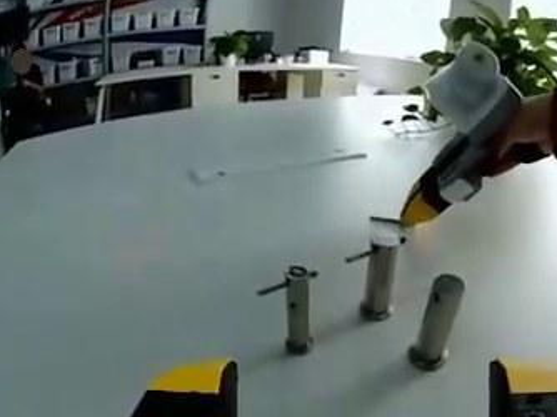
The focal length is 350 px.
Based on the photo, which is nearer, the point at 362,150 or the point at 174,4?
the point at 362,150

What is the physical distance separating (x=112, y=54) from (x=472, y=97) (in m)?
5.539

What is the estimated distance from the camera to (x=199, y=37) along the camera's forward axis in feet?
16.321

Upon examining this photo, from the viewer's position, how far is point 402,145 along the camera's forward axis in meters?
0.671

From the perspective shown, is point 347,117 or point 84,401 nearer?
point 84,401

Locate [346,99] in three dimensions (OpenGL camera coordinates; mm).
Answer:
(230, 389, -1194)

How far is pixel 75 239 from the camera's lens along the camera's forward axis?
0.354 metres

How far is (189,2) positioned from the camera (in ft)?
15.514

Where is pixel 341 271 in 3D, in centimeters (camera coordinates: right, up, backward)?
(5.4, -5.5, -30.2)

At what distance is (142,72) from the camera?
10.706 feet

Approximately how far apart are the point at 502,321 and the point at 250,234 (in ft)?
0.826

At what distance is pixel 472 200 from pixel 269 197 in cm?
27.5

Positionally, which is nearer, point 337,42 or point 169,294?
point 169,294

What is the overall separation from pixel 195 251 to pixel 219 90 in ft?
9.215

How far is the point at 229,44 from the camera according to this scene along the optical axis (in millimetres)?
3260

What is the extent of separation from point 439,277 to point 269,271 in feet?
0.516

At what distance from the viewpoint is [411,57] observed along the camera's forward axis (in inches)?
128.97

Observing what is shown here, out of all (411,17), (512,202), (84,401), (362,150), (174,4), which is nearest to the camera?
(84,401)

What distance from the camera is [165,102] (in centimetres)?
458.3

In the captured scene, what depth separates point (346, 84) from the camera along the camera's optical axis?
11.405 ft

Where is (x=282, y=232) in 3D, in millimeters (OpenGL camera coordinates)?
(4, -25, -365)

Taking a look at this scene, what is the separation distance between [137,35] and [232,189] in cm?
531.4

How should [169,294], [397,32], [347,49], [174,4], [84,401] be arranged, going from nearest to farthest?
[84,401] → [169,294] → [397,32] → [347,49] → [174,4]
